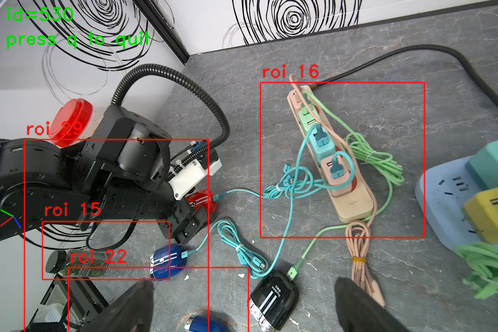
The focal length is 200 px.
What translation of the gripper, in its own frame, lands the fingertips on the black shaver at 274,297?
Right 40 millimeters, then down 171 millimeters, then forward 109 millimeters
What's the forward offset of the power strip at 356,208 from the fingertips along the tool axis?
160 millimeters
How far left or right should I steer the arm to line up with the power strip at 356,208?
Right 150 millimeters
